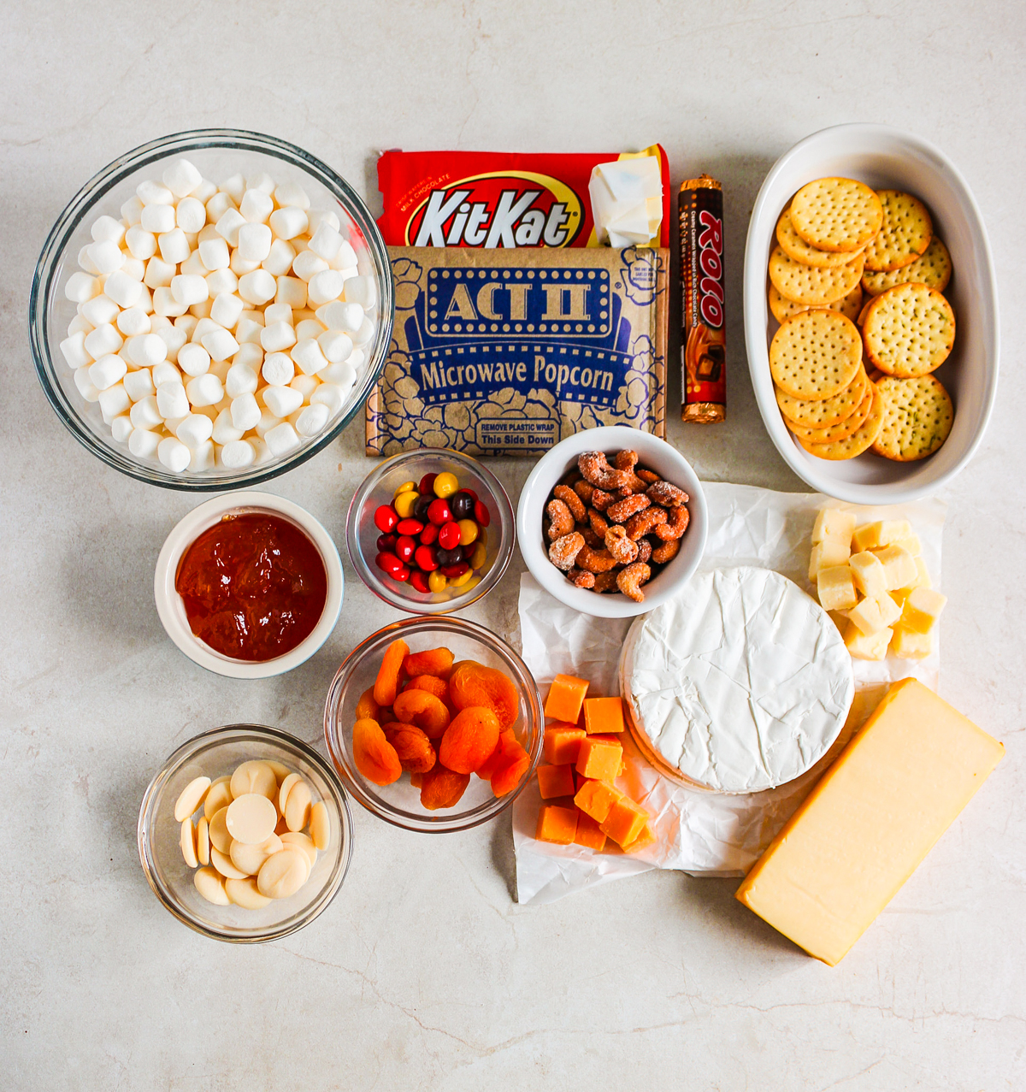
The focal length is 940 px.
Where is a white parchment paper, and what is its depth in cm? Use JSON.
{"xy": [670, 803], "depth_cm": 47.0}
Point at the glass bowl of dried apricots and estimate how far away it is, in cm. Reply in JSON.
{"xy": [433, 724], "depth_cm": 42.1}
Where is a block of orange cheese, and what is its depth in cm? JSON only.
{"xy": [870, 821], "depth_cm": 45.5}
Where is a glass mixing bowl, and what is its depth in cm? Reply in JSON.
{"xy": [215, 168], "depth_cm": 43.4}
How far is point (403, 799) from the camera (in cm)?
44.3
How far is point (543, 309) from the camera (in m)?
0.463
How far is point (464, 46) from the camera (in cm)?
47.9
